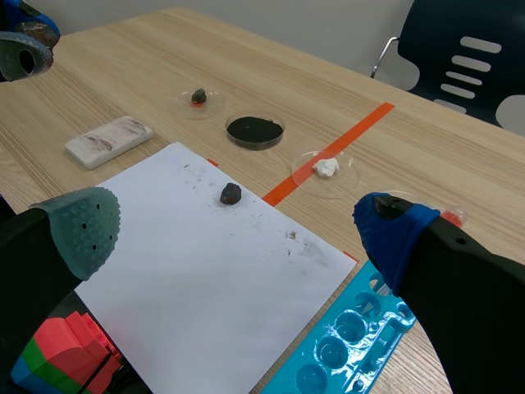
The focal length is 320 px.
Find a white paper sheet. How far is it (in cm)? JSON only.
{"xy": [207, 287], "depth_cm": 31.1}
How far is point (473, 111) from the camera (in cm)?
109.7
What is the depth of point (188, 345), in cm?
27.4
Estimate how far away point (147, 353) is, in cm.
26.7
